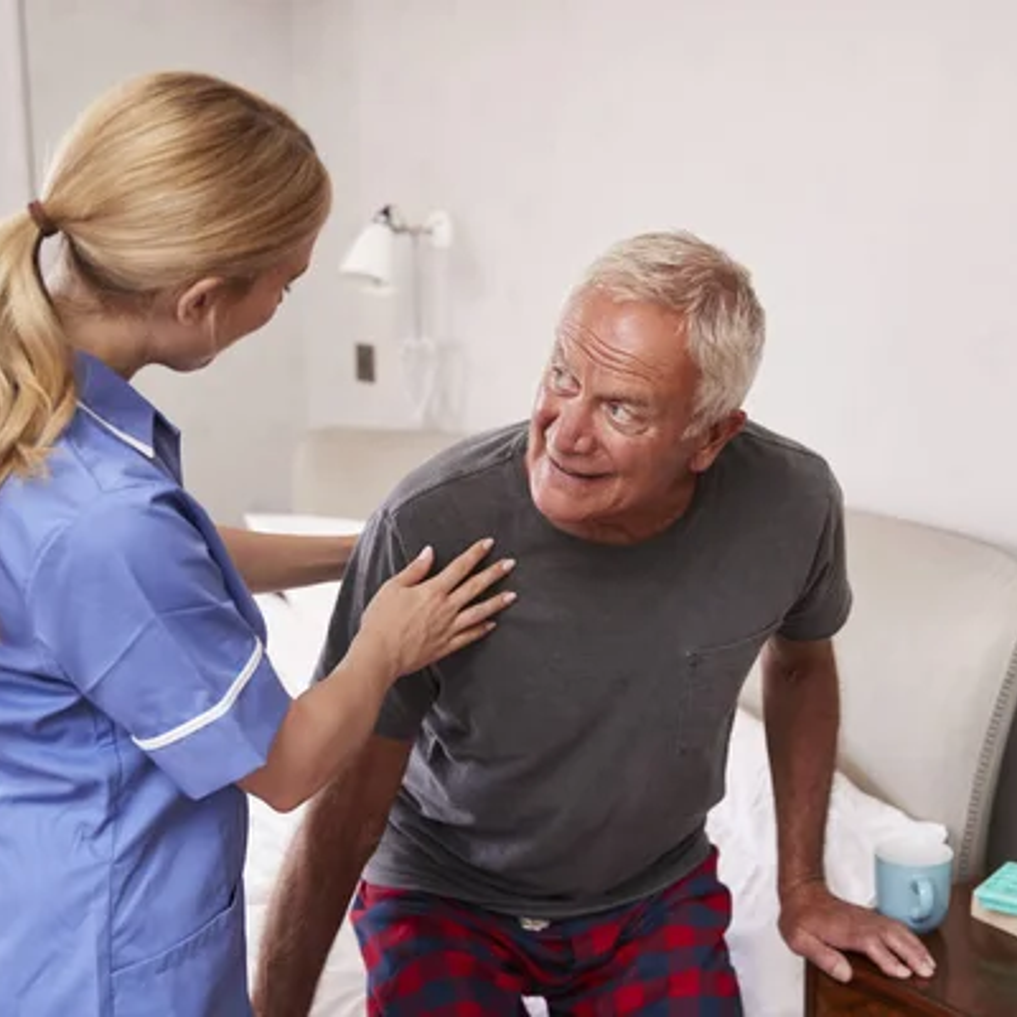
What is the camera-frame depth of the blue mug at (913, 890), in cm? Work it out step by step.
Edge pixels: (913, 835), (913, 932)
Real size across the view ≈ 10.5 cm
Size in the image = 932 - 835 = 97 px
Focal length ≈ 1500 px
Distance = focal length · real size / size in the image = 1500 · 10.5 / 97 = 162.4 cm
